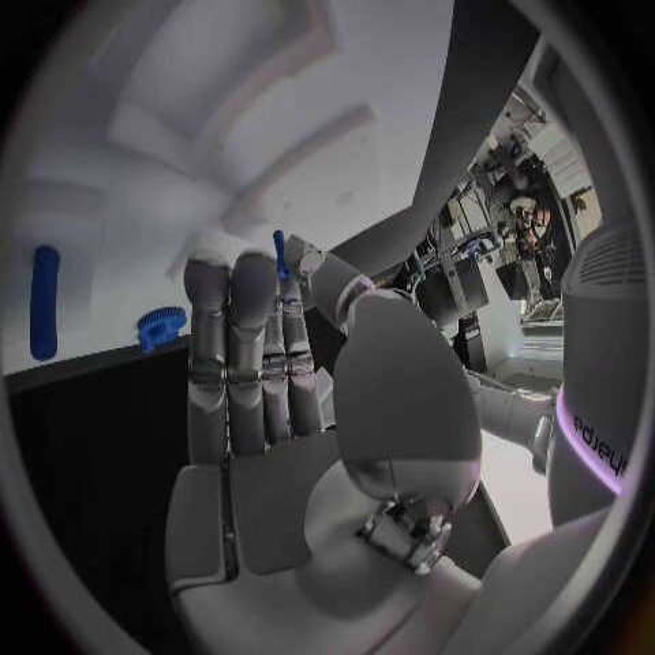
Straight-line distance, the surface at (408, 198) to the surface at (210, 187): 8.3 in.
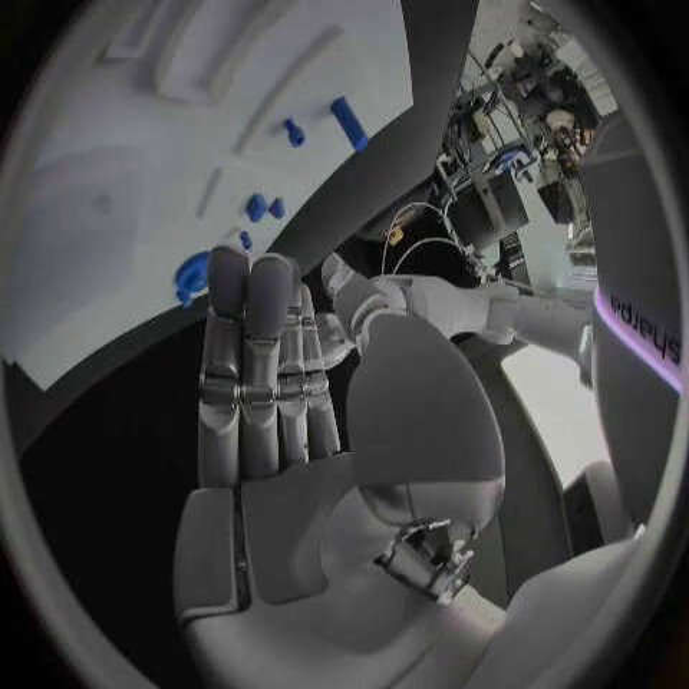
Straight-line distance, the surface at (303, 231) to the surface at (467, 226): 44.9 in.
